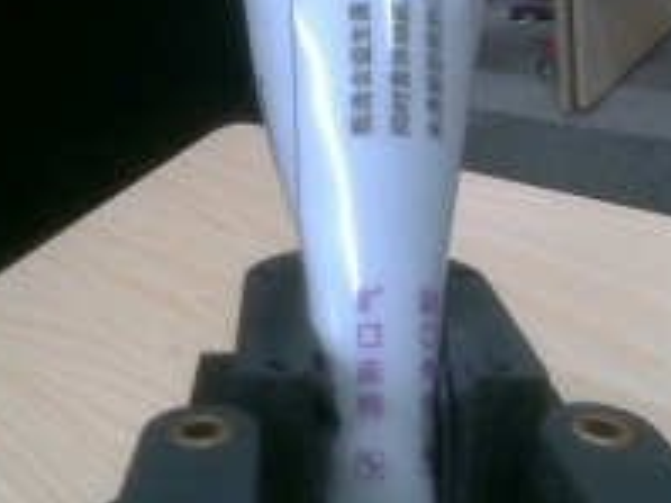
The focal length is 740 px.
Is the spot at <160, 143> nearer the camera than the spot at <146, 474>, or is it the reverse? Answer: spot at <146, 474>
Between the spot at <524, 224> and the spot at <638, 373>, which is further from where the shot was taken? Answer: spot at <524, 224>
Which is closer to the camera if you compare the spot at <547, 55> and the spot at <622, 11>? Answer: spot at <622, 11>
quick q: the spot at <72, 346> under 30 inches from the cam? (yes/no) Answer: yes
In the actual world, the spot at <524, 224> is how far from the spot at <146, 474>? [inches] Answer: 14
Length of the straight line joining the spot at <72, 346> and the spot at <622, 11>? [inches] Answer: 68
